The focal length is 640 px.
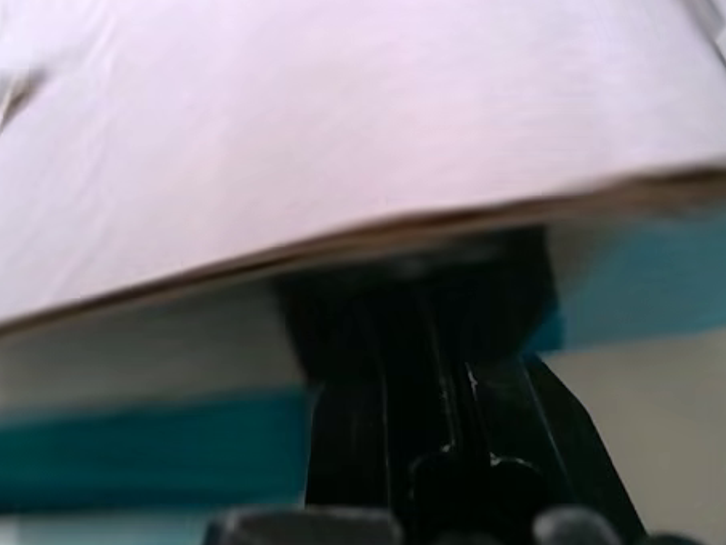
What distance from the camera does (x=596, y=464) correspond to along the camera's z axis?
6.8 cm

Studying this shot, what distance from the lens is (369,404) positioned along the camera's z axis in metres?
0.071

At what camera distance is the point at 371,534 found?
0.055 meters

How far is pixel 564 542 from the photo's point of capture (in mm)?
57

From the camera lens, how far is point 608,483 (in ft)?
0.221

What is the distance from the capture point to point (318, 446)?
68mm

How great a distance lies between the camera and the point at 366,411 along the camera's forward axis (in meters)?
0.071
